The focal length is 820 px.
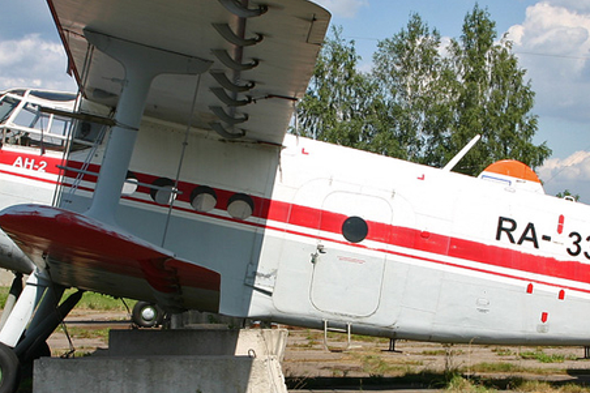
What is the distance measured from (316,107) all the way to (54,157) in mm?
33090

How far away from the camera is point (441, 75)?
141 ft

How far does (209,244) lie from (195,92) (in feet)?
6.16

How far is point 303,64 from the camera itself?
7.98m

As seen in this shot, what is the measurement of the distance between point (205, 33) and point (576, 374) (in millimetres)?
8489

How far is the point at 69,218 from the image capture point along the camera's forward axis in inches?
270

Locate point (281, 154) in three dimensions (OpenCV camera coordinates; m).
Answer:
(-0.17, -0.51, 10.18)

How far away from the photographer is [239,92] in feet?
28.0

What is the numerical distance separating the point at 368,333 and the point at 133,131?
3.96m

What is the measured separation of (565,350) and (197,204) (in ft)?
35.1

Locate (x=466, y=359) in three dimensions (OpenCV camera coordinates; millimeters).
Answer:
(3147, 2990, 14794)

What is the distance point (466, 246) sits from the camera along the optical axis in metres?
10.3

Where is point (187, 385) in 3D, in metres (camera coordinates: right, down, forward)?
(-1.04, 1.83, 7.89)

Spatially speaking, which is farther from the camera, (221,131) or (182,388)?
(221,131)

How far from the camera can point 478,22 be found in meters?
43.5

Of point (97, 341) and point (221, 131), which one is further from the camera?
point (97, 341)

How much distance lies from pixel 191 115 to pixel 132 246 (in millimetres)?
2524

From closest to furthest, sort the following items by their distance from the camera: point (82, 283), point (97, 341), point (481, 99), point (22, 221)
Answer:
point (22, 221) < point (82, 283) < point (97, 341) < point (481, 99)

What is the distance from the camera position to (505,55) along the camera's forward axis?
42.5 meters

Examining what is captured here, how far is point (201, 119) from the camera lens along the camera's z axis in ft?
32.1

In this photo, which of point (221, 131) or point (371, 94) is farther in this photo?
point (371, 94)

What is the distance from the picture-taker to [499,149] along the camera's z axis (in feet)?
134

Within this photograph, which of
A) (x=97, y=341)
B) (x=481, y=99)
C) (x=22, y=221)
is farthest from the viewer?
(x=481, y=99)
